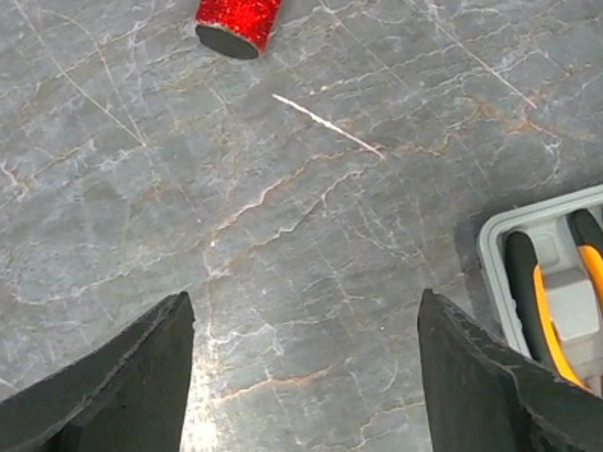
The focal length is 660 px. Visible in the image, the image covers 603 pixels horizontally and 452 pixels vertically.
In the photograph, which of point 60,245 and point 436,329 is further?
point 60,245

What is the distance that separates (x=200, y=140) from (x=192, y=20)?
0.07 m

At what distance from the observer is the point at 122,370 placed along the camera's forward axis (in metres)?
0.10

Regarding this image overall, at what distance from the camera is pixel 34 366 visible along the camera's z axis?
1.119 feet

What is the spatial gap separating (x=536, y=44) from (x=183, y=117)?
0.20m

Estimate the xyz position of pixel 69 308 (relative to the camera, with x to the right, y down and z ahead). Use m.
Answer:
(-0.121, 0.043, 0.345)

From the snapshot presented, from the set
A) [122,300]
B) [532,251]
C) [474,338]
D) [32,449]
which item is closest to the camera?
[32,449]

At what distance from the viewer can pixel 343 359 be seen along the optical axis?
0.34 meters

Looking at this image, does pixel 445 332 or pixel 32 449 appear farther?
pixel 445 332

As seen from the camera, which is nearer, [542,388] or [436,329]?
[542,388]

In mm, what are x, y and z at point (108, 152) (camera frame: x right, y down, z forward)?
(-103, -39, 356)

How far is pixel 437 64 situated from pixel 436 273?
0.12 metres

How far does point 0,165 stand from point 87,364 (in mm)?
288

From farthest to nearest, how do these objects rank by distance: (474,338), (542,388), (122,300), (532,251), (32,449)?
(122,300) > (532,251) > (474,338) > (542,388) > (32,449)

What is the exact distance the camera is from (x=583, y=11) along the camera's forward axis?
0.37m

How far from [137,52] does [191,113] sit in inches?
1.80

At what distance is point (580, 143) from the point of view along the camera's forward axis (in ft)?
1.17

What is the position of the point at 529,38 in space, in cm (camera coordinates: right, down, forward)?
(12.7, -10.4, 36.5)

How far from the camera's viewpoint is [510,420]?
8.1 cm

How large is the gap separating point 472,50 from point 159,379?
0.999ft

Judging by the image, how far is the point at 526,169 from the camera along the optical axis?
355 millimetres

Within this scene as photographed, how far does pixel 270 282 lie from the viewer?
34.7 cm

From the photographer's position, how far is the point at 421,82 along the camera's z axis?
361 millimetres
